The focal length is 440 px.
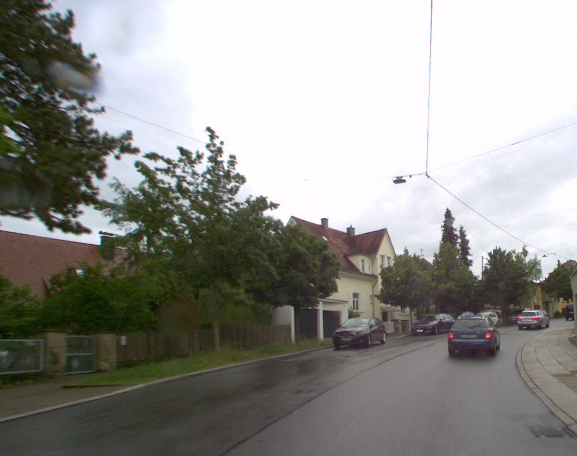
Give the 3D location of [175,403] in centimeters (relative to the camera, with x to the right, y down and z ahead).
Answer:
(-210, 334, 886)

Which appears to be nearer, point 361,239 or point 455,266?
point 455,266

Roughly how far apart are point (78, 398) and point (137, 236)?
13.4 meters

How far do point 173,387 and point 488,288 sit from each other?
41670mm

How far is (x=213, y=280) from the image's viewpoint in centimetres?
1669

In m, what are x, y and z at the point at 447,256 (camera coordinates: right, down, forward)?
(14.40, 2.31, 37.92)

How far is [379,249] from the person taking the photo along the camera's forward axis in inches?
1593

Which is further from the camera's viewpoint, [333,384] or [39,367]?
[39,367]

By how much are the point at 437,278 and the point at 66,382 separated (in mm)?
30053

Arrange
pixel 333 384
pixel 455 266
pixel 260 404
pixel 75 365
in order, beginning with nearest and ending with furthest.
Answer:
pixel 260 404
pixel 333 384
pixel 75 365
pixel 455 266

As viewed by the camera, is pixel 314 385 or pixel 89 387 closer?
pixel 314 385

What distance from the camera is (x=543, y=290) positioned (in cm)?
6251

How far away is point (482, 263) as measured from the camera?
49023 millimetres

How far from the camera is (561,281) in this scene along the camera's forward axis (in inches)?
2287

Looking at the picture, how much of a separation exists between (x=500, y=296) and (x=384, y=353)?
34286 mm

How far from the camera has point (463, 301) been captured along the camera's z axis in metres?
38.3

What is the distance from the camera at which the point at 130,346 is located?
17.6m

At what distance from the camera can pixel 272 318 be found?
27703 millimetres

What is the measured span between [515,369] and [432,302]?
27016 mm

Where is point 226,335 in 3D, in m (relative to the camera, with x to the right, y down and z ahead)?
(-2.82, 5.23, 22.36)

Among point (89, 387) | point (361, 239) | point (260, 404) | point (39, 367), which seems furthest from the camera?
point (361, 239)

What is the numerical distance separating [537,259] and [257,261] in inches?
2097

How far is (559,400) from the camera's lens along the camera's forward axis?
6.06m
